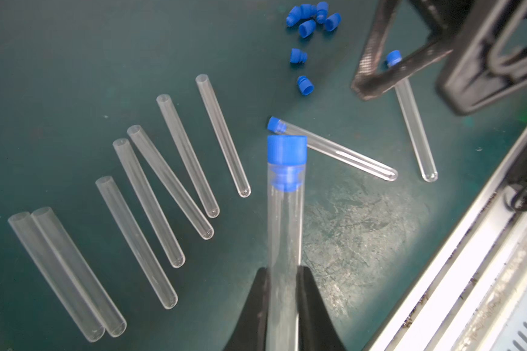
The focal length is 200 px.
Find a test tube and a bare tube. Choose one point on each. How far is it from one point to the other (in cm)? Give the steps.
Test tube: at (205, 88), depth ≈ 25.3 cm
Bare tube: at (163, 100), depth ≈ 24.8 cm
Offset across the image ≈ 5.2 cm
Depth offset = 25.3 - 24.8 = 0.5 cm
Straight-line distance = sqrt(offset across the image^2 + depth offset^2) = sqrt(5.2^2 + 0.5^2) = 5.2 cm
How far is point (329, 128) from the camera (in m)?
0.249
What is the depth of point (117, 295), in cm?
20.6
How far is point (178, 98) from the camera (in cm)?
25.0
